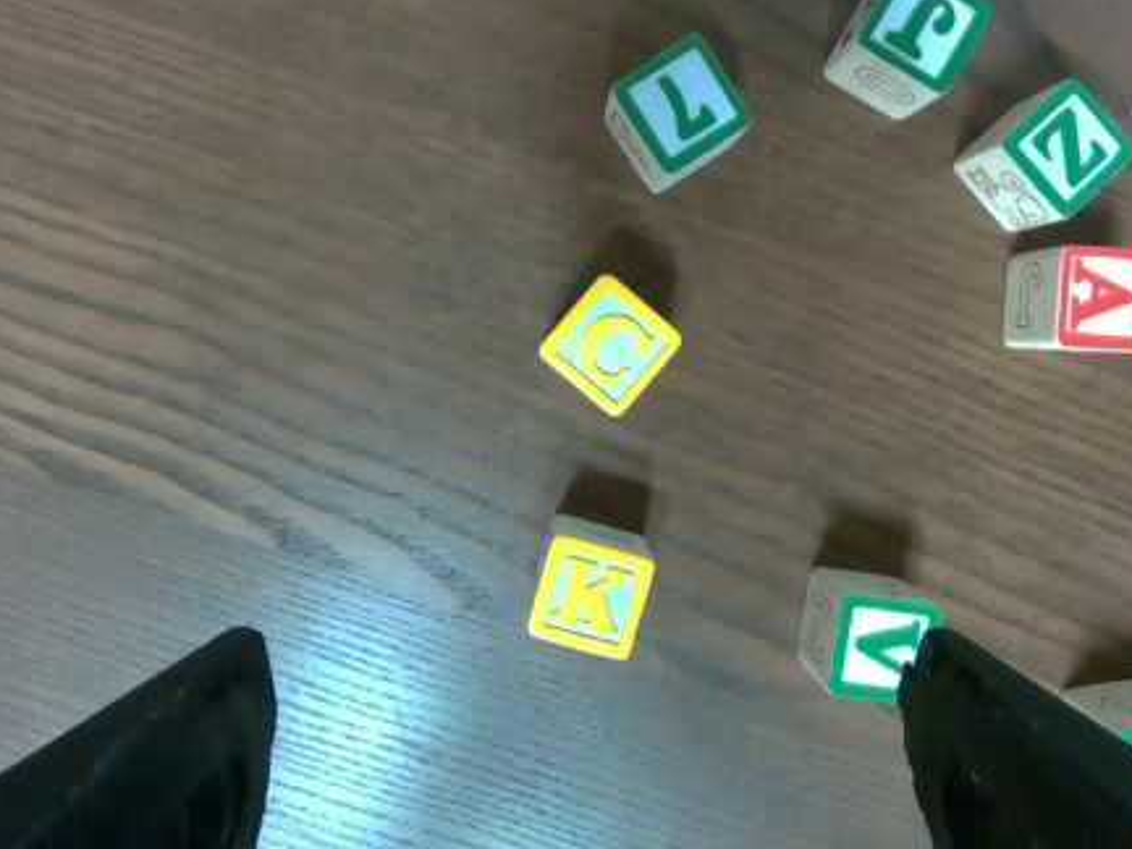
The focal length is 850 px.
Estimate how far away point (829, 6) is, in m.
0.27
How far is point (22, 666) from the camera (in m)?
0.27
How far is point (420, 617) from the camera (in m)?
0.27
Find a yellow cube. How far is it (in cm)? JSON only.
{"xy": [614, 341], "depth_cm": 23.9}
